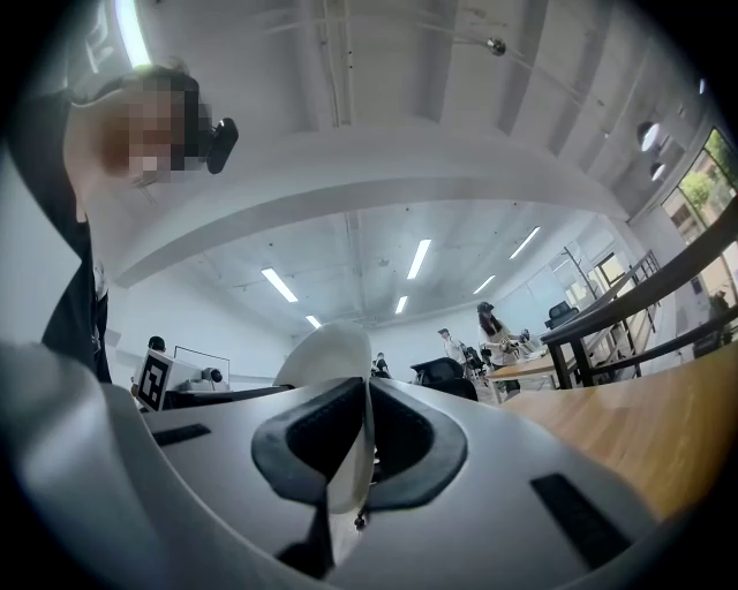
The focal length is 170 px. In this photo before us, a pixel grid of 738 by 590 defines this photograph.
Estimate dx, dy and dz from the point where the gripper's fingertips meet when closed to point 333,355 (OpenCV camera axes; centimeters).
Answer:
(-2.3, 0.5, 5.3)

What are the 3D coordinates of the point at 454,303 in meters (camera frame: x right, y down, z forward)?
(3.556, 0.363, 6.436)

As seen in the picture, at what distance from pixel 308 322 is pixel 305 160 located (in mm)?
5469

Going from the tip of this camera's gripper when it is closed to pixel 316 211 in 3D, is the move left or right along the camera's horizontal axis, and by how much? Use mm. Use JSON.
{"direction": "left", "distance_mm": 342}

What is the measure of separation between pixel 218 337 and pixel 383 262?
12.532ft

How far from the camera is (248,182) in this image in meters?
1.167

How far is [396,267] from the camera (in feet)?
15.568

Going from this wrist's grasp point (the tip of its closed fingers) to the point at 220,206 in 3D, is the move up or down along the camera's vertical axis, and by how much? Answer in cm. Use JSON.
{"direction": "up", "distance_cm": 73.9}

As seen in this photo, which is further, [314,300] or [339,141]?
[314,300]

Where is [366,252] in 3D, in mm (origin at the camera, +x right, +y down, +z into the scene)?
(29, -959, 3951)

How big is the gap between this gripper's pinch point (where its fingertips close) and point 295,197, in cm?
124.9

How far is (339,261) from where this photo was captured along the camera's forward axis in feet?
12.804

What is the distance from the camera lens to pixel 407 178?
1066 mm

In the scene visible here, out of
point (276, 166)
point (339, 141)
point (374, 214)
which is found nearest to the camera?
point (276, 166)

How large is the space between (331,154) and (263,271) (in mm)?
2113

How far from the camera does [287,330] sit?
624.4cm

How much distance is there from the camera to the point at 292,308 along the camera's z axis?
16.553 ft

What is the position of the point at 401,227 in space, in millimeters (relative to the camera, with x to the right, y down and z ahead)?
(799, -1448, 3589)

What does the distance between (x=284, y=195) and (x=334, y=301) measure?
4.418 meters

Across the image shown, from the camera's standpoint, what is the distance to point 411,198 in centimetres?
122.3

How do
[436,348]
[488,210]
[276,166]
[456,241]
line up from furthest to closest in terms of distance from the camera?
[436,348] > [456,241] > [488,210] > [276,166]

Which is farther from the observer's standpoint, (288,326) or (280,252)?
(288,326)

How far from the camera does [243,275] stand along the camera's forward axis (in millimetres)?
3361

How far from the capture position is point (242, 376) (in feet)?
11.481

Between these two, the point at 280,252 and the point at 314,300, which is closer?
the point at 280,252

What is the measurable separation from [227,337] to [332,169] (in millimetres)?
4090

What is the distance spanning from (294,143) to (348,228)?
5.798 feet
